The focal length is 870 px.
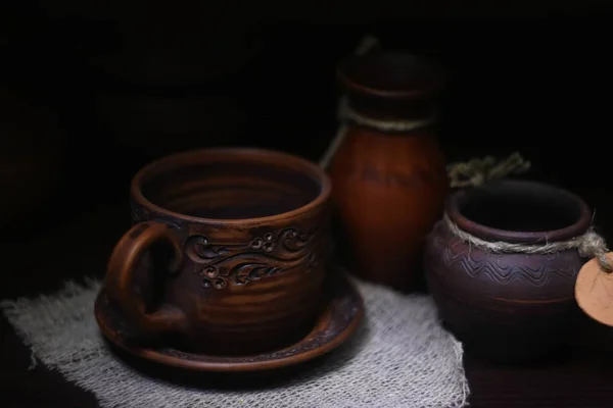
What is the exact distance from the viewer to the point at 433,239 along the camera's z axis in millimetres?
690

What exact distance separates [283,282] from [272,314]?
25mm

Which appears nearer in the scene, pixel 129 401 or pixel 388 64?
pixel 129 401

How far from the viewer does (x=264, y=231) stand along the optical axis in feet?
2.02

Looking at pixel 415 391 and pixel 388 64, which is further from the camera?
pixel 388 64

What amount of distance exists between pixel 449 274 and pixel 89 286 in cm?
32

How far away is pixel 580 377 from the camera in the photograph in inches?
25.8

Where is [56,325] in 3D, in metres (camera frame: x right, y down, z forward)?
(-0.20, 0.10, 0.71)

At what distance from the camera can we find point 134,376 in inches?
25.4

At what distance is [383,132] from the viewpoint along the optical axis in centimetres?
74

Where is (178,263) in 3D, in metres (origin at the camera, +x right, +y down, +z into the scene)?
(-0.09, 0.04, 0.62)

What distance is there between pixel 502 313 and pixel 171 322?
0.79 ft

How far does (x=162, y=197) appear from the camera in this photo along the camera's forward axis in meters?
0.70

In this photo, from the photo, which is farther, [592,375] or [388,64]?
[388,64]

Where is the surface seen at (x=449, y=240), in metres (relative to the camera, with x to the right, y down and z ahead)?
(0.11, 0.03, 0.67)

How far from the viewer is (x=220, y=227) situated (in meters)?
0.61

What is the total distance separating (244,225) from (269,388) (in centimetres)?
12

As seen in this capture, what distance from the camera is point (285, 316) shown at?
0.64 m

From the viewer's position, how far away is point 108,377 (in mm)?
646

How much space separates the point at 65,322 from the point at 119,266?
0.49ft

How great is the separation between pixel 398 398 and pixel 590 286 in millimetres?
160
